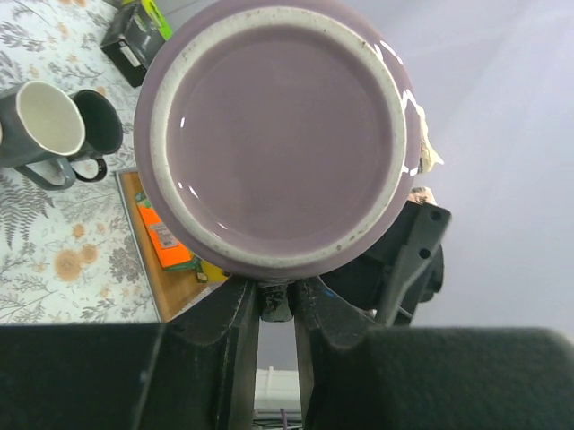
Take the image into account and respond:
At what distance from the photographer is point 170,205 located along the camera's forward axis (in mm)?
99

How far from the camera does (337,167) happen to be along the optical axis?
0.097 metres

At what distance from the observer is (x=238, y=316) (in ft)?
0.264

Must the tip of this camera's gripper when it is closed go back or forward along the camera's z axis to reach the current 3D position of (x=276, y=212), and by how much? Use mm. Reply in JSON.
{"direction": "back", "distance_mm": 48}

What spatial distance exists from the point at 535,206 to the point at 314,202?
76.7 centimetres

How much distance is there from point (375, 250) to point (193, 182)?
17.8 centimetres

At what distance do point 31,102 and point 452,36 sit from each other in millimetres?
721

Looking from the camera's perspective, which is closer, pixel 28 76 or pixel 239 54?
pixel 239 54

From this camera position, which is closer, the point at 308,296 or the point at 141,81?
the point at 308,296

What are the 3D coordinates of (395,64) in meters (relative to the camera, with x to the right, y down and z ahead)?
(0.031, -0.041, 0.092)

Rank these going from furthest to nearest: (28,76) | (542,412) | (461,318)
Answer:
(461,318) → (28,76) → (542,412)

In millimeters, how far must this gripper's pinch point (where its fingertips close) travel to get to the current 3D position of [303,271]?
47

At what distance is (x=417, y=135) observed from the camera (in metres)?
0.096

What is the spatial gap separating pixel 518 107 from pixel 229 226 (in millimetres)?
771

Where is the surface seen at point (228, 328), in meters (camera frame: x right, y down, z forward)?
(-0.011, 0.022, 0.072)

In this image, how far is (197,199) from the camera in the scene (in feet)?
0.329

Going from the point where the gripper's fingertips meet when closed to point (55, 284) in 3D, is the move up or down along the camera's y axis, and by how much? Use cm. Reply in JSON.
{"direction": "down", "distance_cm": 7.3}

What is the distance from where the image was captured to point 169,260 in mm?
673

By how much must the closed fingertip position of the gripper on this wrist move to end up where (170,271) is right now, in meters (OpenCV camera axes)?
(-0.220, 0.091, 0.563)

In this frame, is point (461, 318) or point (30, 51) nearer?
point (30, 51)

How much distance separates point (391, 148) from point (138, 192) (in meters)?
0.633

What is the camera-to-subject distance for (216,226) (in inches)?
3.99

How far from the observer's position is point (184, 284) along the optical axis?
0.747m

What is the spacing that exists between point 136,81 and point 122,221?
0.954ft

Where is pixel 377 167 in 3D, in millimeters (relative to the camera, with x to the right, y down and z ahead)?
(26, -14, 96)

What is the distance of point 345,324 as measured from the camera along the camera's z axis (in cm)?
7.5

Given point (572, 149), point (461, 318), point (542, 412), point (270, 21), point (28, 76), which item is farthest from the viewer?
point (461, 318)
